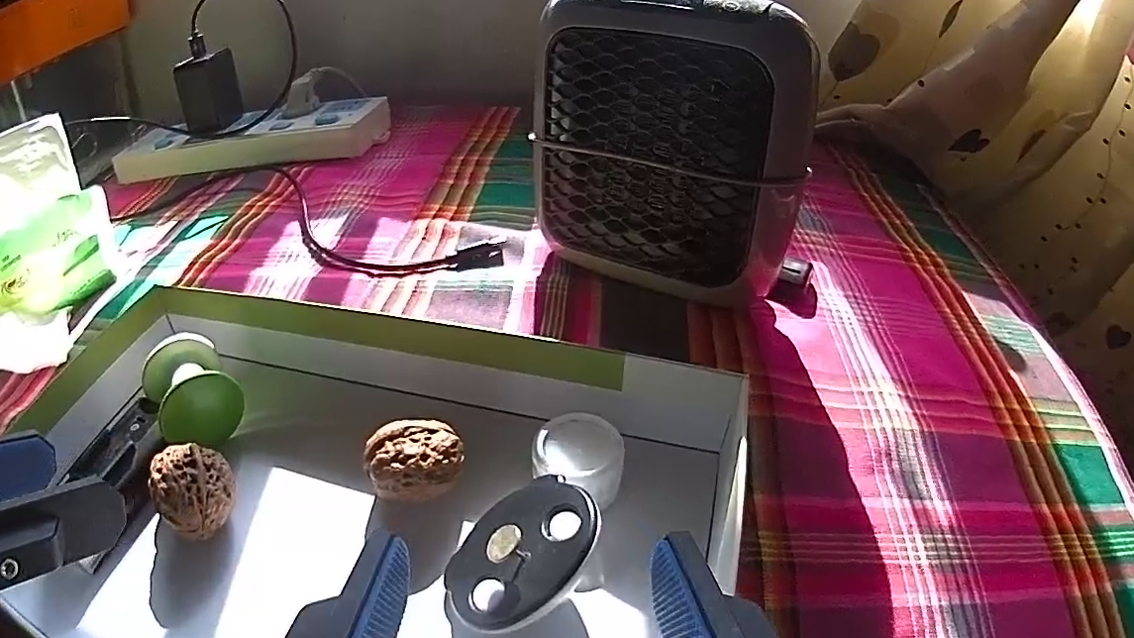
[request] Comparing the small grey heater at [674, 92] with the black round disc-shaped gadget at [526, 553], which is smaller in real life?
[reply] the black round disc-shaped gadget
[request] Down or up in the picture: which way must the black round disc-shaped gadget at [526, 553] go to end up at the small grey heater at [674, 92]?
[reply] up
